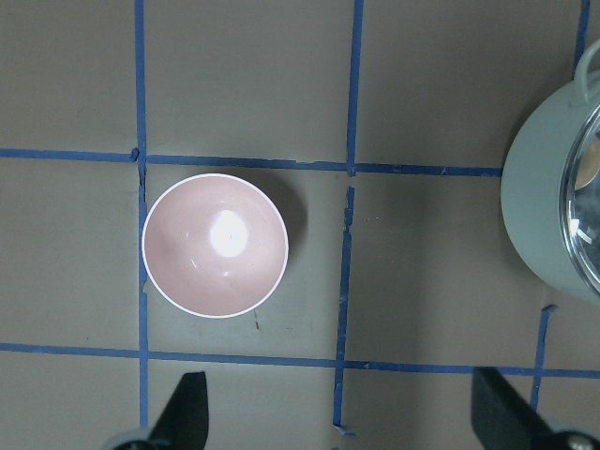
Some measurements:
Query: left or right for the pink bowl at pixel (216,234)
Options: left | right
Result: left
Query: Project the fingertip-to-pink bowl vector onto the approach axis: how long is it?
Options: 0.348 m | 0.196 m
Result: 0.348 m
